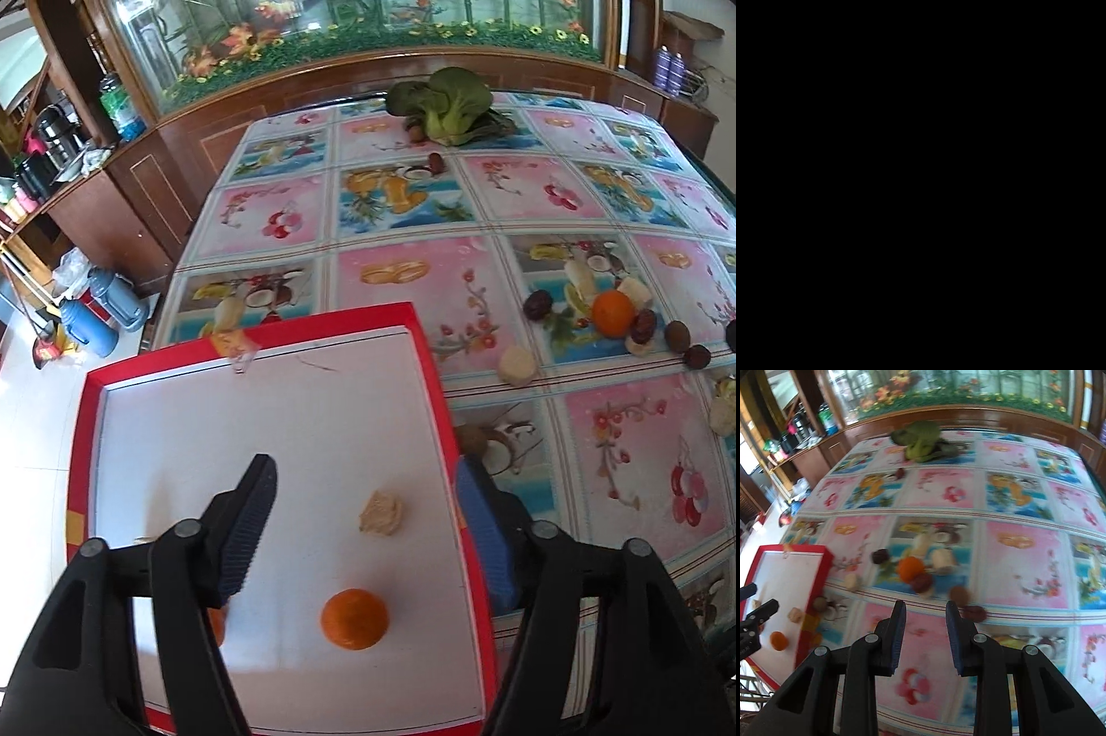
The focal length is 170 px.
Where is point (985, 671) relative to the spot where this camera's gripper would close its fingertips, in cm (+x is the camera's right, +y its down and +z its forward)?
(2.1, 0.2, -7.6)

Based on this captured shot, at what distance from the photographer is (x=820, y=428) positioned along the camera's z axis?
0.996m

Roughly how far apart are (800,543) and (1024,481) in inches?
19.33

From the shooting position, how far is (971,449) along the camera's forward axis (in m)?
0.377

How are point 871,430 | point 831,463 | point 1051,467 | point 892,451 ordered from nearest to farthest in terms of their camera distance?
point 1051,467, point 892,451, point 871,430, point 831,463

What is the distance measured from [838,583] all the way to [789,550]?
14.9cm

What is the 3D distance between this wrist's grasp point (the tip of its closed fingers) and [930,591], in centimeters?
7.0

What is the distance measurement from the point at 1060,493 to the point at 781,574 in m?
0.596

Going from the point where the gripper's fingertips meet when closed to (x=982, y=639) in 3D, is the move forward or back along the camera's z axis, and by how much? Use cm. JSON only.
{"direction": "back", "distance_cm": 5.6}

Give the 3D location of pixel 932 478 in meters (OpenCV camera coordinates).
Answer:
(0.018, -0.153, 0.333)

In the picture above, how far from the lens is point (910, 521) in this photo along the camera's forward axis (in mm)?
277

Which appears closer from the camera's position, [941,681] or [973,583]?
[941,681]

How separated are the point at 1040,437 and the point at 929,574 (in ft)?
4.393

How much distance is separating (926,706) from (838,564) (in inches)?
9.54

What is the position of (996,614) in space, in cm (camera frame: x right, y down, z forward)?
(8.5, 7.1, 17.9)

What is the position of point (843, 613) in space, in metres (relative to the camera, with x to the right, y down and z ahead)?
(-0.110, 0.083, 0.214)

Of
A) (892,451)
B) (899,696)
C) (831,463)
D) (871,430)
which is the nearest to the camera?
(899,696)

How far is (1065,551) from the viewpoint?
198 mm

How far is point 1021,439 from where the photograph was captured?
1.195ft

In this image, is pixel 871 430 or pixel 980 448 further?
pixel 871 430

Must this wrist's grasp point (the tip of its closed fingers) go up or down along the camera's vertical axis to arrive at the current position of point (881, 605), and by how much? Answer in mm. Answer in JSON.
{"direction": "down", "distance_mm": 25}

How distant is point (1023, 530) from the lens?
230mm

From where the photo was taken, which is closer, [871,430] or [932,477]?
[932,477]

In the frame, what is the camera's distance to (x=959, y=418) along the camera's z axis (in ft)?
2.933

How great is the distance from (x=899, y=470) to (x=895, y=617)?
0.339m

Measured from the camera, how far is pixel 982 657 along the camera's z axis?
0.061 meters

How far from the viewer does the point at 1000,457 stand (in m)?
0.347
